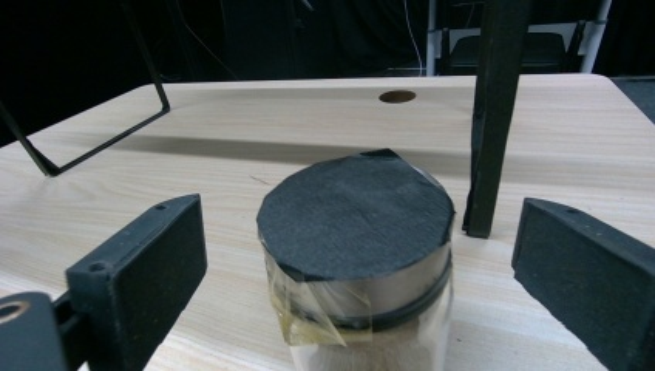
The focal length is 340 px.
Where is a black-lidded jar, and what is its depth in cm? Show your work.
Position in the image: (356, 217)
Edge pixels: (266, 260), (450, 260)
Size in the image = 450 - 266 = 184 px
True size ~ 4.7 cm
Depth = focal length * true size / size in the image = 340 * 4.7 / 184 = 8.7 cm
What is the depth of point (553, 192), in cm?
24.9
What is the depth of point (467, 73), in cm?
124.2
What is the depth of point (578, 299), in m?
0.074
